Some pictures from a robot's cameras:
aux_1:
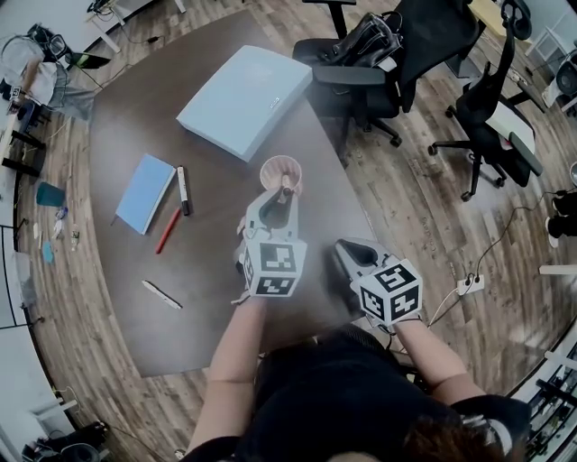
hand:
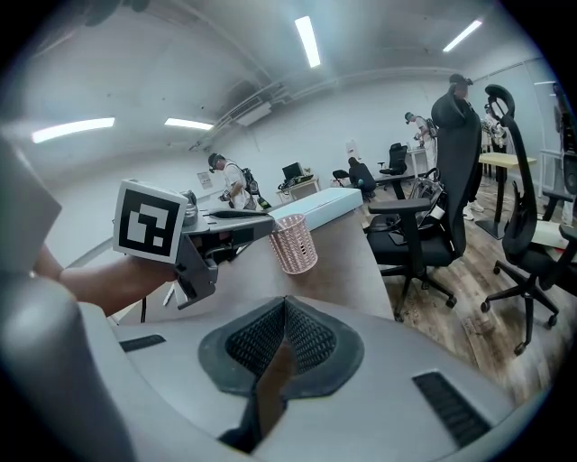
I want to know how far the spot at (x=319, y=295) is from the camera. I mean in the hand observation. about 0.20 m
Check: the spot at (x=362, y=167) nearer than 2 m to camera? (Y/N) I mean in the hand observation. N
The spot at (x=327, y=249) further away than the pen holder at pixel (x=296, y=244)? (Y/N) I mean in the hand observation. Y
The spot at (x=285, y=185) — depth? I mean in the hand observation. about 3.08 m
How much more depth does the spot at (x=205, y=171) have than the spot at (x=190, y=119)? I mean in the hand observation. about 2.07 m
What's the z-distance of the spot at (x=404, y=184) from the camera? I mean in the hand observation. about 2.68 m
